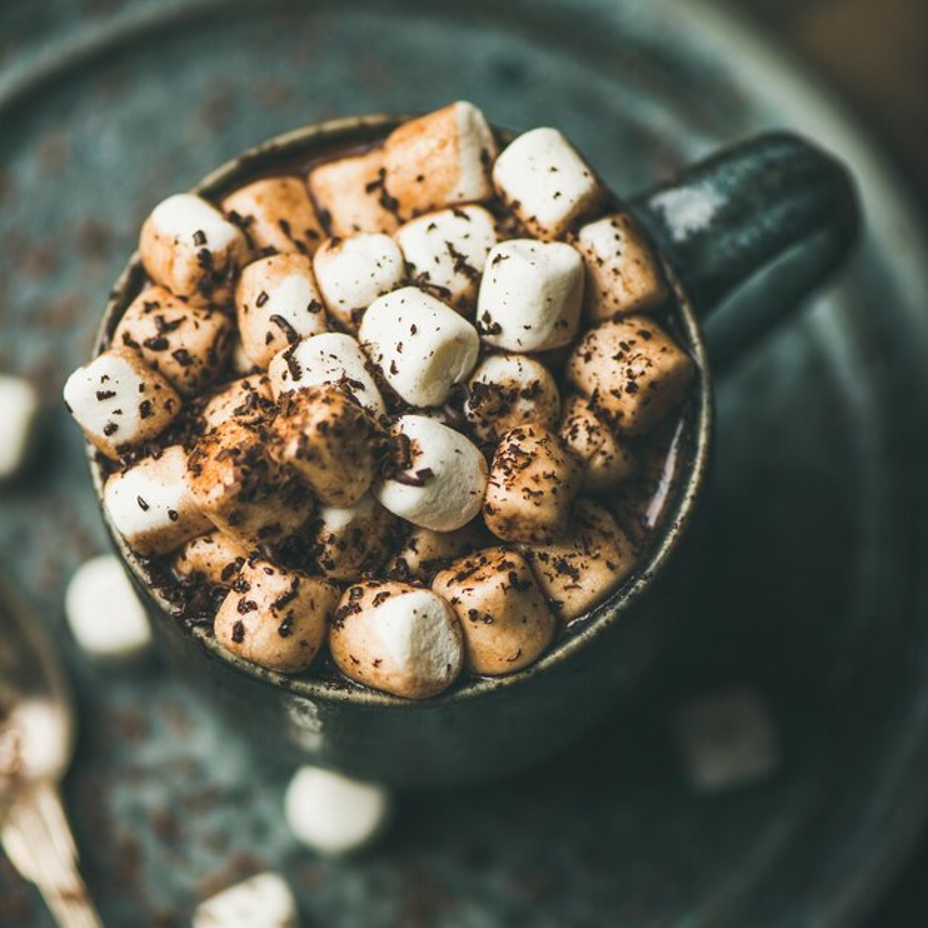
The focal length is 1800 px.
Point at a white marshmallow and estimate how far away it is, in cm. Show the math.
Position in the image: (396, 639)
Endpoints: (335, 612), (461, 664)
Apparent span = sqrt((461 - 335)^2 + (664 - 612)^2) = 136 px
True span: about 1.7 cm
Depth = focal length * true span / apparent span = 1800 * 1.7 / 136 = 22.5 cm
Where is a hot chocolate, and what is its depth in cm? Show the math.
Position in the image: (395, 405)
Endpoints: (110, 512), (670, 303)
Apparent span = sqrt((670 - 110)^2 + (512 - 303)^2) = 598 px
True span: about 7.8 cm
Depth = focal length * true span / apparent span = 1800 * 7.8 / 598 = 23.5 cm
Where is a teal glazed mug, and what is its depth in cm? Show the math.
Position in the image: (618, 632)
Endpoints: (322, 762), (802, 140)
Apparent span = sqrt((802 - 322)^2 + (762 - 140)^2) = 786 px
True span: about 11.1 cm
Depth = focal length * true span / apparent span = 1800 * 11.1 / 786 = 25.4 cm
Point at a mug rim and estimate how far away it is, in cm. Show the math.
Position in the image: (481, 682)
Endpoints: (134, 255), (618, 620)
Apparent span = sqrt((618 - 134)^2 + (620 - 255)^2) = 606 px
True span: about 8.1 cm
Depth = focal length * true span / apparent span = 1800 * 8.1 / 606 = 24.1 cm
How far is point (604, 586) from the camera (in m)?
0.234
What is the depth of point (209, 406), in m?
0.234
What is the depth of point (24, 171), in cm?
32.7
